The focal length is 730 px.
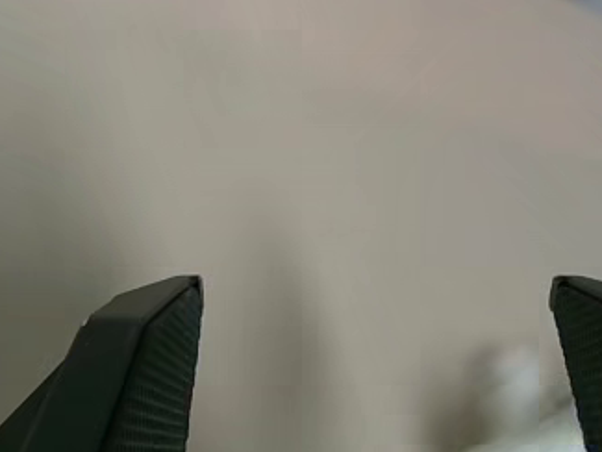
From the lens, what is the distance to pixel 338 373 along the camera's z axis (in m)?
0.172

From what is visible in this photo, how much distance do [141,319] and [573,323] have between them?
0.185 feet

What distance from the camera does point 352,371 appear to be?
176mm

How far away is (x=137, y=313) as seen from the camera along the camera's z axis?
7.9cm

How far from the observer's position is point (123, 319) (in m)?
0.078

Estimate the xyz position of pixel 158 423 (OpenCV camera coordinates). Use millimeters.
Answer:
(-15, 21, 77)

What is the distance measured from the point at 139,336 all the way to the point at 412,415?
122 millimetres

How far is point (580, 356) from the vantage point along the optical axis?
94mm

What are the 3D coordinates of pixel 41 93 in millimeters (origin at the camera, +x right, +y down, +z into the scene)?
(-57, -29, 162)

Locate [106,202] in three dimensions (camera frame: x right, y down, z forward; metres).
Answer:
(-0.042, -0.005, 0.157)

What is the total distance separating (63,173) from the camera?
155 millimetres

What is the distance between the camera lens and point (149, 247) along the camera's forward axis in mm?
157

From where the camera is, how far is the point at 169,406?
8.2 centimetres

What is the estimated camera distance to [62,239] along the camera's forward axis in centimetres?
14.5
